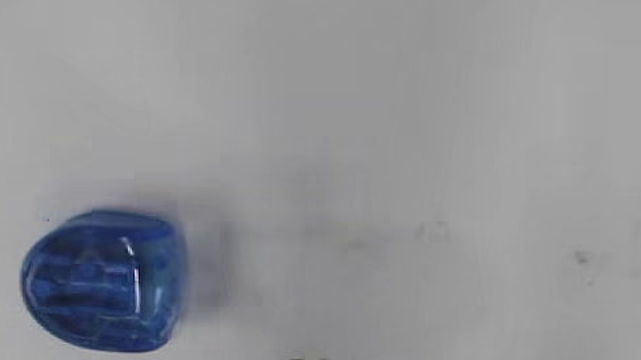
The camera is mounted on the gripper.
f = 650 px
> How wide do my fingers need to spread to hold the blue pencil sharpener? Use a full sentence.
The width of the blue pencil sharpener is 43 millimetres.
